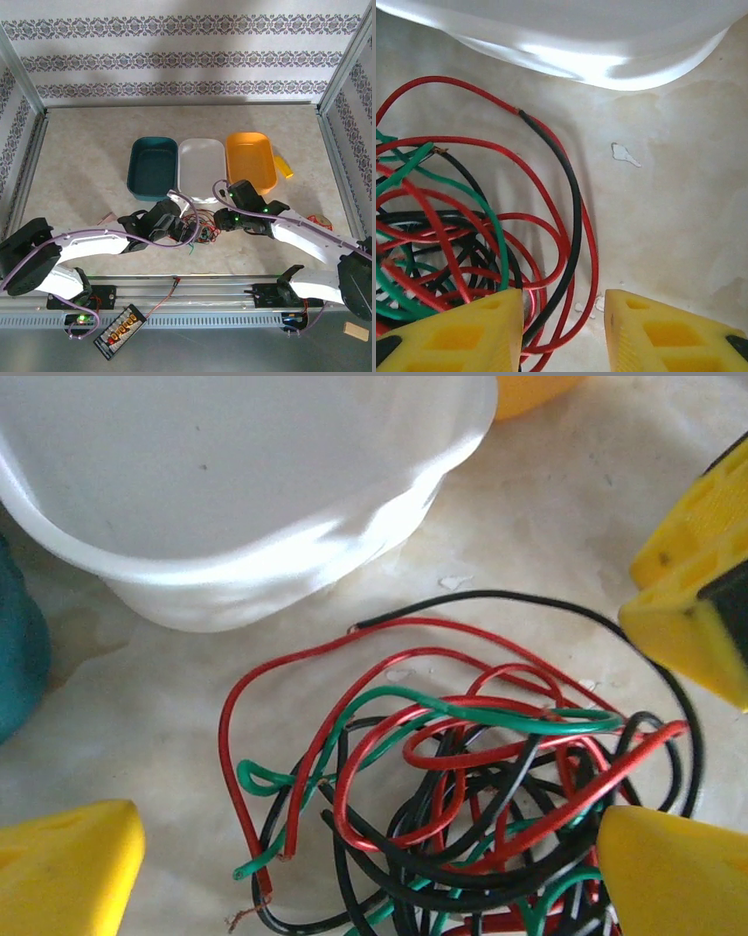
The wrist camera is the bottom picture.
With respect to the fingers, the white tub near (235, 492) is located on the left.
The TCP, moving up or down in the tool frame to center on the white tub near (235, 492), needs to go 4.9 centimeters up.
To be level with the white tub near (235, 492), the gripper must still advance 14.5 centimeters.
